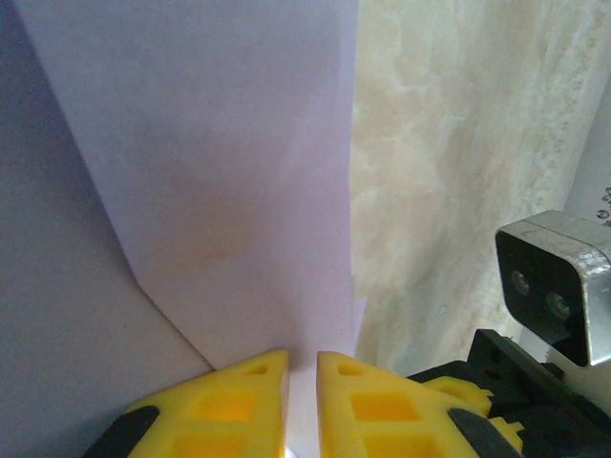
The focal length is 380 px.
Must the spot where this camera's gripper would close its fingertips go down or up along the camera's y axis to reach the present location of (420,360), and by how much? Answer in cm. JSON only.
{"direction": "down", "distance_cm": 3.2}

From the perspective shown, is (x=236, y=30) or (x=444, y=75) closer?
(x=236, y=30)

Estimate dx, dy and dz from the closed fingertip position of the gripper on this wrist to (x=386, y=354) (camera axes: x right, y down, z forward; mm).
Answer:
(35, 16, 60)

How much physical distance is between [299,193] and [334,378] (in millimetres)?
39

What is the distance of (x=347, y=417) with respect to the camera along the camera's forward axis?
61mm

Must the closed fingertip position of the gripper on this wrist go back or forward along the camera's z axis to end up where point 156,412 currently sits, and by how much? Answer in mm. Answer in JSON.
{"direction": "back", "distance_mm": 32}

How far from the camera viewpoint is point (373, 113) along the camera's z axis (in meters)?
0.097

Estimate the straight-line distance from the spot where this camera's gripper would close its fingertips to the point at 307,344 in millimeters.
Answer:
10

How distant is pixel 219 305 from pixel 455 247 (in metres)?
0.143

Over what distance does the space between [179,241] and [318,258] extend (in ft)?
0.136

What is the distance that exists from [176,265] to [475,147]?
0.147 metres

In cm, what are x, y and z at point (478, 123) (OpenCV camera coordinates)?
(7.6, -4.6, 15.8)

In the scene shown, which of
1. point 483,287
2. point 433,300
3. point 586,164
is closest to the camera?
point 433,300

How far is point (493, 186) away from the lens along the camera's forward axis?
205mm

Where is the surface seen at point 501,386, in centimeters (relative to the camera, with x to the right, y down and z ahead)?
(7.9, 6.1, 14.6)

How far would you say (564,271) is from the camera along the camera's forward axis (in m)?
0.116

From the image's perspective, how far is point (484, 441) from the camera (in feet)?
0.179

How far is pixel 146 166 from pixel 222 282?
0.028 meters

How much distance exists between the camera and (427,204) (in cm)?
14.1

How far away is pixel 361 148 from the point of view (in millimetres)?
97

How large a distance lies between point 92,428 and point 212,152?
5.0cm

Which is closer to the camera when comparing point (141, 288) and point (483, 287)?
point (141, 288)

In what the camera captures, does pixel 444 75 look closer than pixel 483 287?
Yes

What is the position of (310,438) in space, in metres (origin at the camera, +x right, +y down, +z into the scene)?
(0.004, 0.065, 0.118)

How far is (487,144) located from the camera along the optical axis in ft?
0.577

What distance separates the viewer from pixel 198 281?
2.73 inches

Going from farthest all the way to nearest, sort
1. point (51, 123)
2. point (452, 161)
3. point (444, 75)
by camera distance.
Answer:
point (452, 161) > point (444, 75) > point (51, 123)
